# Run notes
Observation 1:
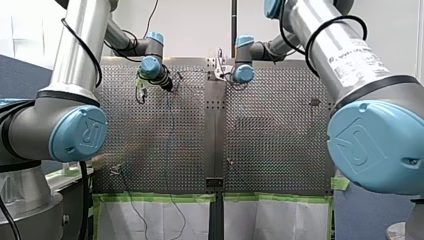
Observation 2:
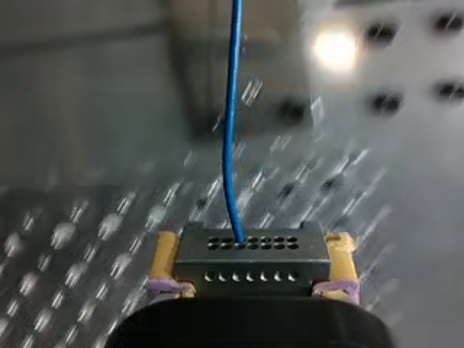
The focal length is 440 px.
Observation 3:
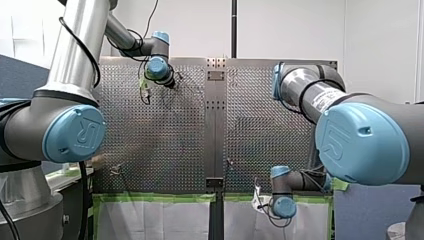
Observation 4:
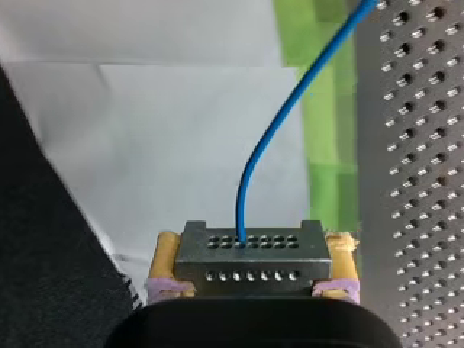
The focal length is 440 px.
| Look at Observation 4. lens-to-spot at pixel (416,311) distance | 38 cm |
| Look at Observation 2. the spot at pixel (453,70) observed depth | 18 cm |
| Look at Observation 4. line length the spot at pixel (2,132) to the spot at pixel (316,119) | 33 cm |
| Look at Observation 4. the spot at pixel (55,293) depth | 51 cm |
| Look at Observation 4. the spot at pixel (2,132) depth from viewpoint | 46 cm |
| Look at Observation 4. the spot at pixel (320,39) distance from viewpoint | 29 cm |
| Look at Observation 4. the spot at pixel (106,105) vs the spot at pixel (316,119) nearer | The spot at pixel (316,119) |
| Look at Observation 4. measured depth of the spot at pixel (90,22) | 37 cm |
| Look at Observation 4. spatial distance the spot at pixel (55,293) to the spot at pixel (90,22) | 31 cm |
